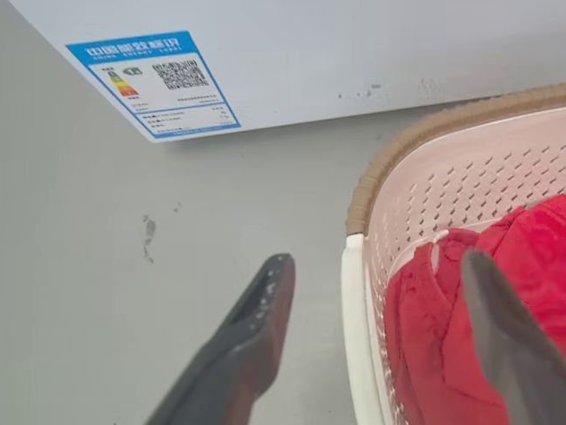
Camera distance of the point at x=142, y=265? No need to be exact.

Around 0.44 m.

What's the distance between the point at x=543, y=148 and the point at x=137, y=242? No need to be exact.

Around 0.37 m.

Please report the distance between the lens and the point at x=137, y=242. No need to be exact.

Around 0.45 m.

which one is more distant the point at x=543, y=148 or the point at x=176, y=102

The point at x=176, y=102.

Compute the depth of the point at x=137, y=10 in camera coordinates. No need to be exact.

Around 0.28 m.

